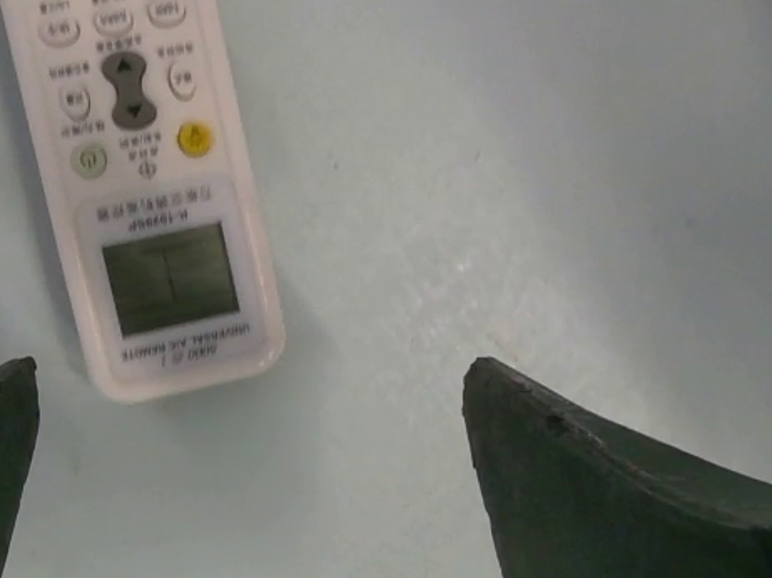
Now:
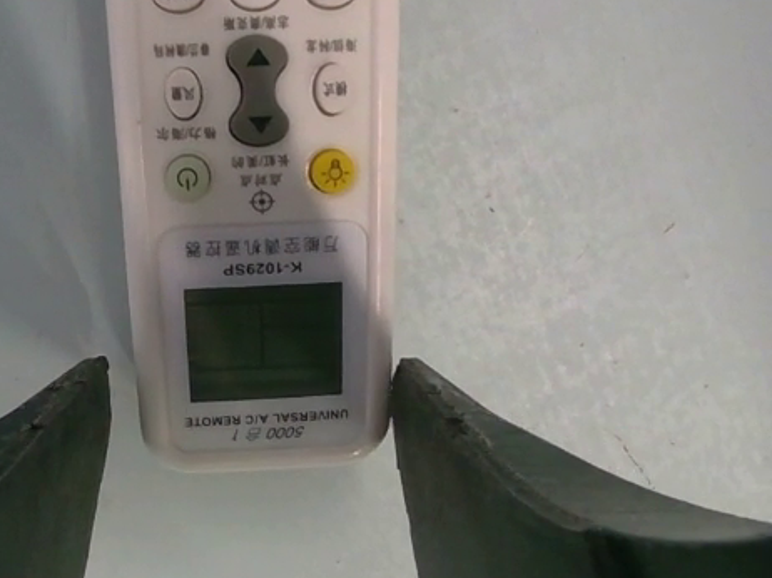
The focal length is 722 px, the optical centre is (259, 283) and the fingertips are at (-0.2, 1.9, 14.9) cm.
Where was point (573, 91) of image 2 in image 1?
[374, 66]
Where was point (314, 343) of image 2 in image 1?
[210, 273]
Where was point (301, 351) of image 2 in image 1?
[201, 282]
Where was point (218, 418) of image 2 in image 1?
[146, 348]
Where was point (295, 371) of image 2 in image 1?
[200, 299]
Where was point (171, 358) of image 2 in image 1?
[100, 305]
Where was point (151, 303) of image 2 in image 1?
[78, 262]
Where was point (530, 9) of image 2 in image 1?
[326, 14]
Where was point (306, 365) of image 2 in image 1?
[207, 292]
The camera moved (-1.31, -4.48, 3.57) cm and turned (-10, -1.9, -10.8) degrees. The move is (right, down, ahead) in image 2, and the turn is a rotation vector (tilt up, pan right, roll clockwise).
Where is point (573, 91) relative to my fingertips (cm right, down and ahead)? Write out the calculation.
In image 1: (374, 66)
Lens distortion: small
With the camera's turn undone = (374, 66) rotated by (10, 1.9, 10.8) degrees = (462, -51)
Disparity in y = -51 − 91 = -142 px
Pixels from centre = -51 − 283 = -334 px
Depth = (focal length × move down − pixels from centre × move ahead) / disparity = (722 × (-4.48) − (-334) × 3.57) / (-142) = (-3234.56 − (-1192.38)) / (-142) = -2042.18 / (-142) = 14.4 cm
Right of the camera = (x − centre x) × depth / focal length = (573 − 259) × 14.4 / 722 = 6.3 cm
Down from the camera = (y − centre y) × depth / focal length = (91 − 283) × 14.4 / 722 = -3.8 cm
Offset = (right, down, depth) − fingertips = (6.3, -3.8, 14.4) − (-0.2, 1.9, 14.9) = (6.5, -5.7, -0.5) cm
Between the fingers? no
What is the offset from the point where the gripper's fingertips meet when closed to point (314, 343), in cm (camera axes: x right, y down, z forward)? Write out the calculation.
In image 1: (210, 273)
Lens distortion: small
With the camera's turn undone = (210, 273) rotated by (10, 1.9, 10.8) degrees = (248, 139)
Disparity in y = 139 − 343 = -204 px
Pixels from centre = 139 − 283 = -144 px
Depth = (focal length × move down − pixels from centre × move ahead) / disparity = (722 × (-4.48) − (-144) × 3.57) / (-204) = (-3234.56 − (-514.08)) / (-204) = -2720.48 / (-204) = 13.3 cm
Right of the camera = (x − centre x) × depth / focal length = (314 − 259) × 13.3 / 722 = 1.0 cm
Down from the camera = (y − centre y) × depth / focal length = (343 − 283) × 13.3 / 722 = 1.1 cm
Offset = (right, down, depth) − fingertips = (1.0, 1.1, 13.3) − (-0.2, 1.9, 14.9) = (1.2, -0.8, -1.6) cm
Between the fingers? maybe
